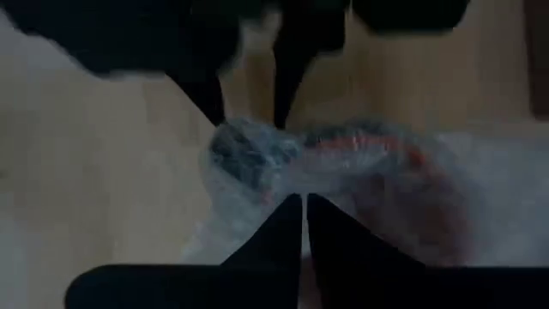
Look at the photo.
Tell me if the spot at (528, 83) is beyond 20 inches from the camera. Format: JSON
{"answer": false}
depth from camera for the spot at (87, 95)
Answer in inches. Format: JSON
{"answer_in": 9.2}
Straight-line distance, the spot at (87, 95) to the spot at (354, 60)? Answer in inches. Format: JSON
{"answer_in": 8.8}
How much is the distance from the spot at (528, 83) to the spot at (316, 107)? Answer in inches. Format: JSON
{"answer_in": 6.3}
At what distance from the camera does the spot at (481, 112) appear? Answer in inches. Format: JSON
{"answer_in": 8.4}
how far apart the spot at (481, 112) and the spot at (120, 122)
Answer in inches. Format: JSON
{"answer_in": 11.4}
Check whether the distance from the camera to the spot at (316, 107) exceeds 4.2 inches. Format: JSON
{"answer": true}
